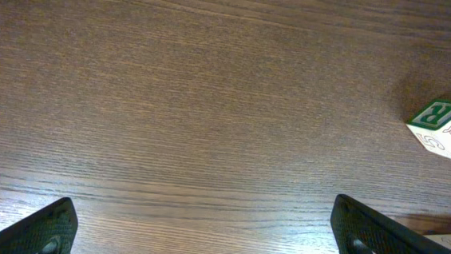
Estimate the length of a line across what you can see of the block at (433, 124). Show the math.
Actual size ≈ 4.0 cm
Edge pixels: (433, 101), (433, 152)
Apparent size = 152 - 101 = 51 px
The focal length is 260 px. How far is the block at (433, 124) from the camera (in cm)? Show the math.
Depth = focal length · actual size / apparent size = 260 · 4.0 / 51 = 20.4 cm
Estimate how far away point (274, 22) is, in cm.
19.6
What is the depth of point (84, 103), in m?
0.207
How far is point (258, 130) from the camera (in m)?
0.210
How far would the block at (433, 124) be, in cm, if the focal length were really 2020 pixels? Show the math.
Depth = focal length · actual size / apparent size = 2020 · 4.0 / 51 = 158.4 cm
